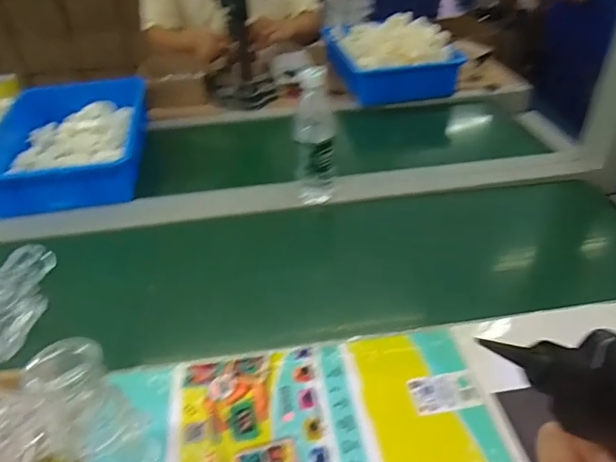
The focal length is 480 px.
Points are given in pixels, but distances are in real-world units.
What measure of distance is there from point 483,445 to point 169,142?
4.436 ft

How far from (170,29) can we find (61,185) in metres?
0.830

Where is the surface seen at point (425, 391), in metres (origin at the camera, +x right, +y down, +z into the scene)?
(0.134, 0.183, 0.542)

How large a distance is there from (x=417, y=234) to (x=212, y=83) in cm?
65.3

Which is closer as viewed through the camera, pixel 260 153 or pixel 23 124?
pixel 23 124

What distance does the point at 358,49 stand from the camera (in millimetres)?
1198

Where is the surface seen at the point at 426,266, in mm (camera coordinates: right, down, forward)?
(253, 75, 1018)

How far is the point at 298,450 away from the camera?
19.44 inches

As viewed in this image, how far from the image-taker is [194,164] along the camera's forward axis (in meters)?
1.650

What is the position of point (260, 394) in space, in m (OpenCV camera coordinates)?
(-0.054, 0.186, 0.542)

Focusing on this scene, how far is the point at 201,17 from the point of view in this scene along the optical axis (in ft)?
4.903

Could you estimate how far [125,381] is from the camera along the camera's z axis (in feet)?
1.791

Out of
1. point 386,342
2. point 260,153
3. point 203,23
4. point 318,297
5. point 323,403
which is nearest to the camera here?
point 323,403

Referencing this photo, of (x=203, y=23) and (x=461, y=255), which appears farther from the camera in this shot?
(x=203, y=23)

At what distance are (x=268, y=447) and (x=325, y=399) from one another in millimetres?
82

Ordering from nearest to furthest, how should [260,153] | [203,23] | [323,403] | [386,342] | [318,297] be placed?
[323,403]
[386,342]
[318,297]
[203,23]
[260,153]

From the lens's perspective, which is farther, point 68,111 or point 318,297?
point 68,111

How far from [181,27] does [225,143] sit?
1.253 feet

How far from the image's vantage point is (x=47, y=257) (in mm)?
718

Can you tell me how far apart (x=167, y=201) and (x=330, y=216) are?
33.3 cm

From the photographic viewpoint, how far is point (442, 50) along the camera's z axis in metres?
1.184

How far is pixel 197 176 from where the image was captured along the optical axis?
5.512 feet

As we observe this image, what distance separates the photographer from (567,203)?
0.910 m
